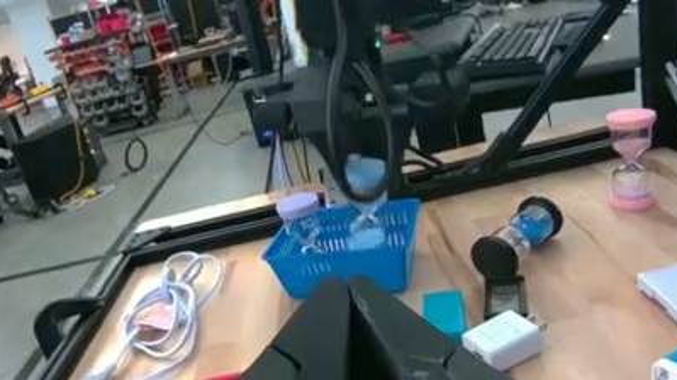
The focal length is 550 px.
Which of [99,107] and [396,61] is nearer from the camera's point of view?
[396,61]

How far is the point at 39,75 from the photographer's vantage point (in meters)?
4.709

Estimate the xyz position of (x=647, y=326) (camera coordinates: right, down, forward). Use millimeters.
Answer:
(235, 104, 432)

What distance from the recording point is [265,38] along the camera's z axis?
3.883 ft

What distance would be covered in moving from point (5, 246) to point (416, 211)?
371.2 centimetres

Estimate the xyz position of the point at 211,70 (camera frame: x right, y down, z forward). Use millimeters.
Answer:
(-1282, -1199, 5462)

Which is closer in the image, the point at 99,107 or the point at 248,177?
the point at 248,177

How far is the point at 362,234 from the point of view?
22.31 inches

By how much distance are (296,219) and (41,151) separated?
4009 millimetres

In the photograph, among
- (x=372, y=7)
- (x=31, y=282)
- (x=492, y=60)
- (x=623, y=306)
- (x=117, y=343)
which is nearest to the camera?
(x=372, y=7)

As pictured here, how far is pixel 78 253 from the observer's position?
3083mm

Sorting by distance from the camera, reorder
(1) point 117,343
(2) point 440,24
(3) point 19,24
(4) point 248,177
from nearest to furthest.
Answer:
(1) point 117,343, (2) point 440,24, (4) point 248,177, (3) point 19,24

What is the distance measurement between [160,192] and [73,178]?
0.919m

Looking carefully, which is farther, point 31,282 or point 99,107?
point 99,107

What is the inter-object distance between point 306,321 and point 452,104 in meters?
0.393

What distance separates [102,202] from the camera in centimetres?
387.0

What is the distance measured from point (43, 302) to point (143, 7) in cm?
318.5

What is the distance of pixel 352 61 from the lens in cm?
42.5

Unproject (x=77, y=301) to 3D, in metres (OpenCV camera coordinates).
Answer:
(-0.300, 0.128, 0.607)

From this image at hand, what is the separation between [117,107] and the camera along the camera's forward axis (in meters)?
5.073

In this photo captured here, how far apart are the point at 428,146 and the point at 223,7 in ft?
14.625

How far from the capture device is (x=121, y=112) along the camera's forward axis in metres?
5.105

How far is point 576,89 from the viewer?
95.1 cm
